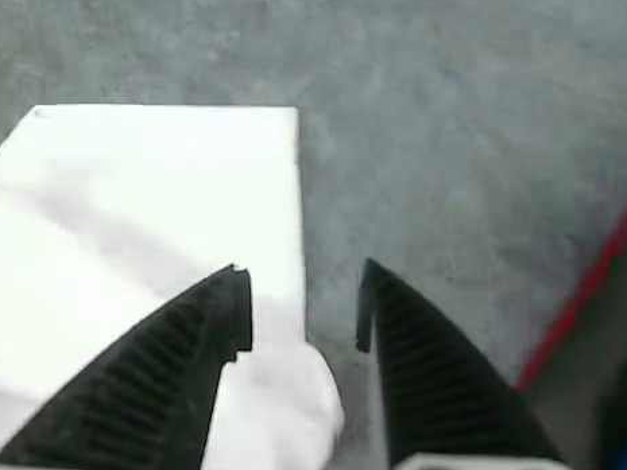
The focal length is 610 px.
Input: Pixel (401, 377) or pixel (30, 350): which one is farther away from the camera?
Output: I'd go with pixel (30, 350).
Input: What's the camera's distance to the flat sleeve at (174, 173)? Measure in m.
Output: 0.211 meters.
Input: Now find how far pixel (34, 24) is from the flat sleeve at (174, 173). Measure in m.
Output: 0.066 meters
